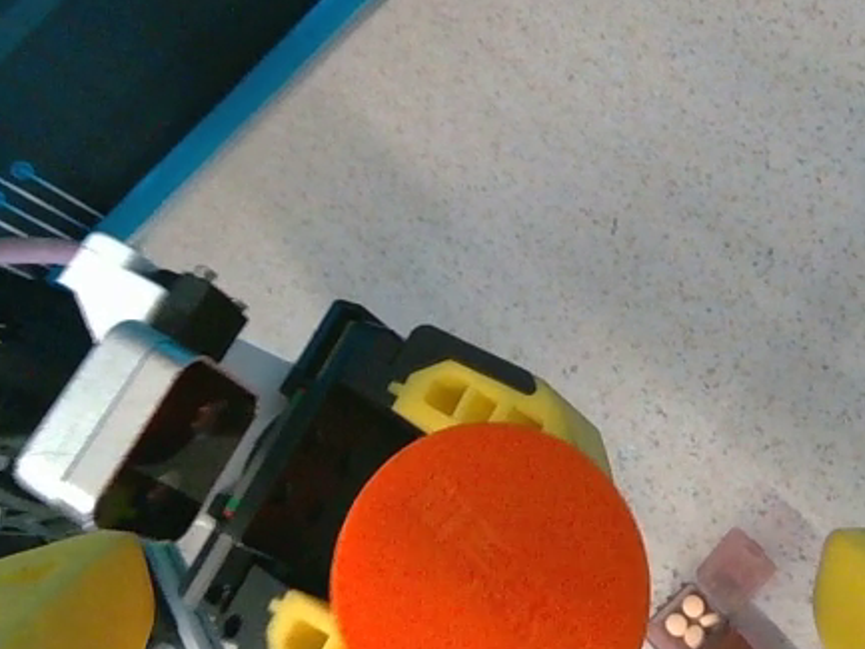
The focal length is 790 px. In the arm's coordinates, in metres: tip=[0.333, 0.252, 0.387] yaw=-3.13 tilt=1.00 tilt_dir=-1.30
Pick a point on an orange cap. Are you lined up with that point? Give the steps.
Orange cap: pixel (490, 566)
Going straight down, the gripper lands at: (548, 592)
Offset right in the image ≈ -0.008 m
Offset up in the image ≈ 0.003 m
Image right, in the arm's axes = (cos(yaw), sin(yaw)) = (cos(-3.13), sin(-3.13)) = (-1.000, -0.012)
Image up, in the arm's axes = (-sin(yaw), cos(yaw)) = (0.012, -1.000)
Move = offset right × image right + offset up × image up = -0.008 × (-1.000, -0.012) + 0.003 × (0.012, -1.000) = (0.008, -0.003) m
New position = tip + move = (0.333, 0.252) + (0.008, -0.003) = (0.341, 0.249) m
Length of the move = √(0.008² + (-0.003)²) = 0.009 m
Lined up (within 0.02 m)? 0.009 < 0.02, so yes
